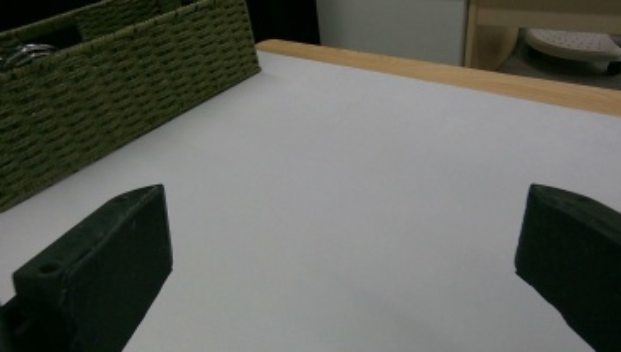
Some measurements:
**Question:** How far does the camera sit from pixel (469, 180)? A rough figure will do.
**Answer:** approx. 30 cm

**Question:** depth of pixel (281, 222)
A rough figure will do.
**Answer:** approx. 30 cm

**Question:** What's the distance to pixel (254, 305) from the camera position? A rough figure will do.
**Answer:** approx. 24 cm

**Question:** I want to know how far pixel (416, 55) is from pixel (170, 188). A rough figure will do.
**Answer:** approx. 144 cm

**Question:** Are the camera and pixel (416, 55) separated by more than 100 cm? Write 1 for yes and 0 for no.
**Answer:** 1

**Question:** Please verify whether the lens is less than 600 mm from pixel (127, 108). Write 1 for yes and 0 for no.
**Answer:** 1

